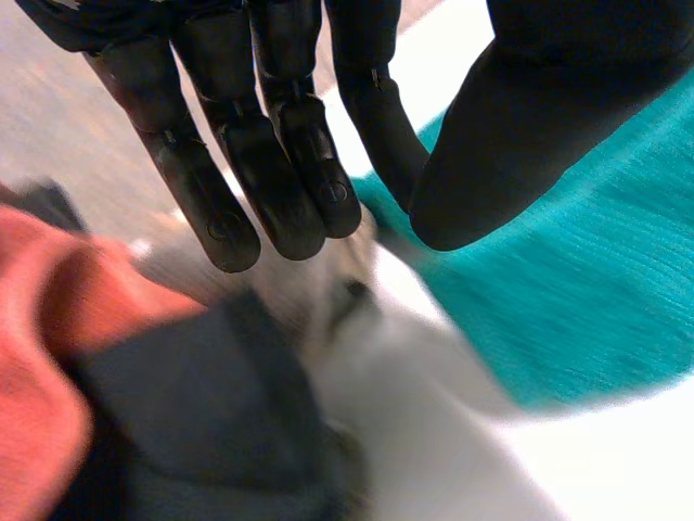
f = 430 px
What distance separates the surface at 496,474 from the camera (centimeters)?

17.2 cm

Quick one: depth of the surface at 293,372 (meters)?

0.162 m

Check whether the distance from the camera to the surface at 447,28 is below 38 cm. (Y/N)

N

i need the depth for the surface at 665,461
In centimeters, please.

15.0 cm

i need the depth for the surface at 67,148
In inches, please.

20.5 in

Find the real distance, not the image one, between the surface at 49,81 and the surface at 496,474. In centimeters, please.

59.3 cm

